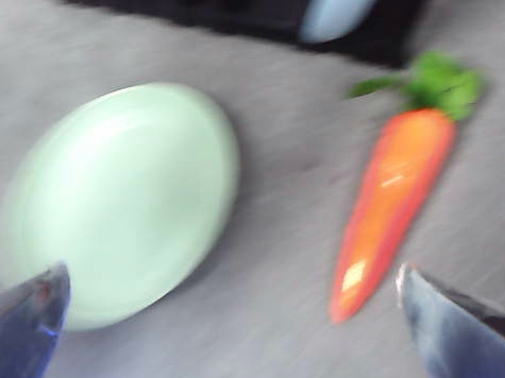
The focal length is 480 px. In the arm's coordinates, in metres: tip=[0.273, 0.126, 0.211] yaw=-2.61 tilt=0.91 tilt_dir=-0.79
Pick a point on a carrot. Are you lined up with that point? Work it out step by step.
Carrot: pixel (389, 203)
Where the gripper would land if lowered straight down: (328, 375)
Gap right in the image ≈ 0.051 m
Gap up in the image ≈ 0.094 m
Image right, in the arm's axes = (cos(yaw), sin(yaw)) = (cos(-2.61), sin(-2.61)) = (-0.862, -0.507)
Image up, in the arm's axes = (-sin(yaw), cos(yaw)) = (0.507, -0.862)
Move = gap right × image right + gap up × image up = 0.051 × (-0.862, -0.507) + 0.094 × (0.507, -0.862) = (0.004, -0.107) m
Target = tip + move = (0.273, 0.126) + (0.004, -0.107) = (0.277, 0.019) m
Distance to move = √(0.004² + (-0.107)²) = 0.107 m
Lined up (within 0.02 m)? 0.107 ≥ 0.02, so no
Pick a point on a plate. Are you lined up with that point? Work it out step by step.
Plate: pixel (118, 199)
Where the gripper would land if lowered straight down: (328, 375)
Gap right in the image ≈ -0.164 m
Gap up in the image ≈ 0.143 m
Image right, in the arm's axes = (cos(yaw), sin(yaw)) = (cos(-2.61), sin(-2.61)) = (-0.862, -0.507)
Image up, in the arm's axes = (-sin(yaw), cos(yaw)) = (0.507, -0.862)
Move = gap right × image right + gap up × image up = -0.164 × (-0.862, -0.507) + 0.143 × (0.507, -0.862) = (0.214, -0.040) m
Target = tip + move = (0.273, 0.126) + (0.214, -0.040) = (0.487, 0.086) m
Distance to move = √(0.214² + (-0.040)²) = 0.218 m
Lined up (within 0.02 m)? 0.218 ≥ 0.02, so no
